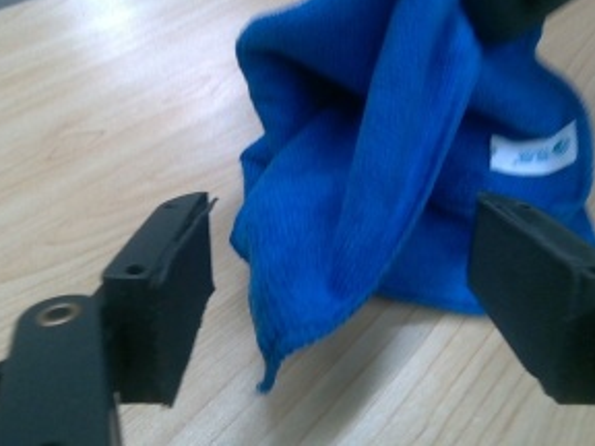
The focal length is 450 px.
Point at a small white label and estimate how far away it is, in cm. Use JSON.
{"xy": [531, 157], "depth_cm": 19.1}
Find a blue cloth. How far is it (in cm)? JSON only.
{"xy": [395, 104], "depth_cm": 13.0}
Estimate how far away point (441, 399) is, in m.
0.15
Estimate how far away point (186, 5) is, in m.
0.34
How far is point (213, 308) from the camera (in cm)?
17.3
